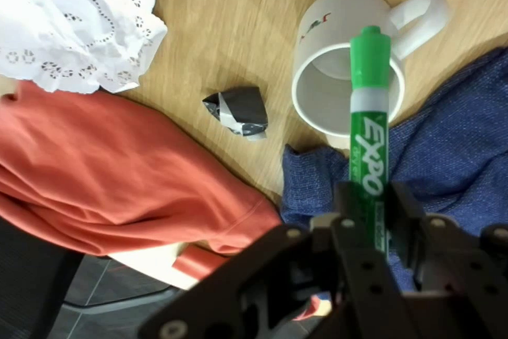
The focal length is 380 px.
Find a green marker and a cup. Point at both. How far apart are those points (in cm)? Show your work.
Green marker: at (370, 45), depth ≈ 16.6 cm
Cup: at (349, 10), depth ≈ 30.3 cm
Difference in the image plane ≈ 7.1 cm
Depth difference = 30.3 - 16.6 = 13.7 cm
Straight-line distance = √(difference in the image plane² + depth difference²) = √(7.1² + 13.7²) = 15.4 cm
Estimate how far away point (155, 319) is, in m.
0.086
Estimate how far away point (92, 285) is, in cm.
250.8
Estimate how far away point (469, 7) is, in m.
0.349
